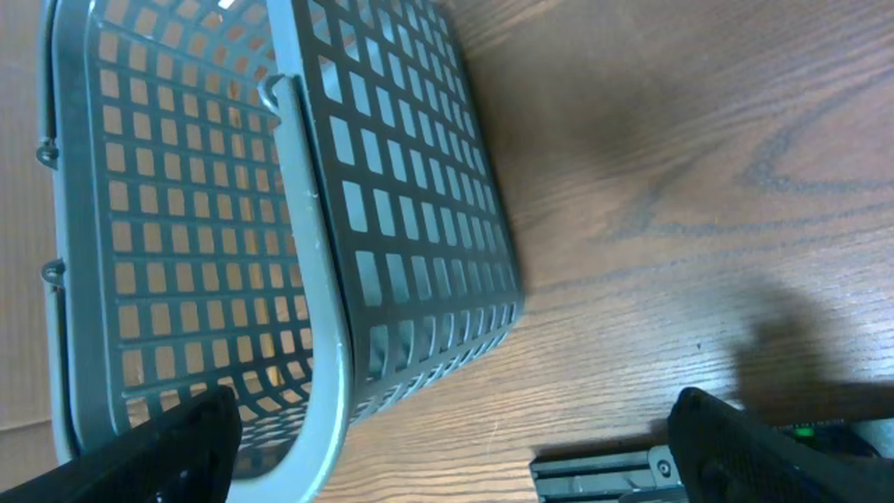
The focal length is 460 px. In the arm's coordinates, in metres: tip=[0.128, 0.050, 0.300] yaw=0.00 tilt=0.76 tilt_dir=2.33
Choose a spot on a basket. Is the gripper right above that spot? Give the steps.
Basket: pixel (299, 112)
Where the gripper would land: (665, 320)
Gap right in the image ~ -0.098 m
Gap up in the image ~ 0.097 m
Image right, in the arm's axes = (cos(yaw), sin(yaw)) = (cos(0.00), sin(0.00)) = (1.000, 0.000)
Image up, in the arm's axes = (-sin(yaw), cos(yaw)) = (0.000, 1.000)
Move = gap right * image right + gap up * image up = -0.098 * (1.000, 0.000) + 0.097 * (0.000, 1.000) = (-0.098, 0.097) m
New position = tip + move = (0.128, 0.050) + (-0.098, 0.097) = (0.030, 0.147) m
Distance to move = sqrt((-0.098)**2 + 0.097**2) = 0.138 m
Lined up (within 0.02 m)? 0.138 >= 0.02, so no
